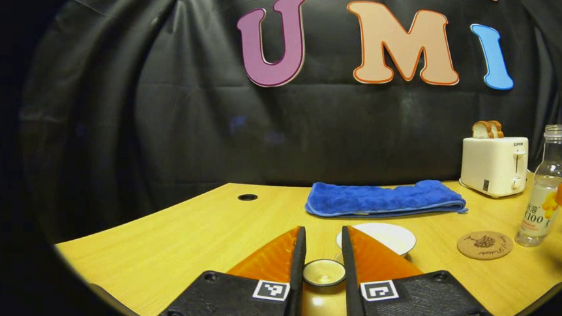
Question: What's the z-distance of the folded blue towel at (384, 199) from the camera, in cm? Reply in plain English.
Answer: The distance between the lens and the folded blue towel at (384, 199) is 35 cm.

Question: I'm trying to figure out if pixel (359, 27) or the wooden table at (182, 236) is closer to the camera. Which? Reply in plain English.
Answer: Of pixel (359, 27) and the wooden table at (182, 236), the one in front from the camera's view is the wooden table at (182, 236).

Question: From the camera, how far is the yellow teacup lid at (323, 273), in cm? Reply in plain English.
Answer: The range from the camera to the yellow teacup lid at (323, 273) is 10 cm.

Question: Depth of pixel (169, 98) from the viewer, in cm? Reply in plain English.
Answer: From the lens, pixel (169, 98) is about 62 cm away.

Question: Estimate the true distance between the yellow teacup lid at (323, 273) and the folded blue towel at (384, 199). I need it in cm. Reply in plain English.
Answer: The yellow teacup lid at (323, 273) and the folded blue towel at (384, 199) are 30 cm apart.

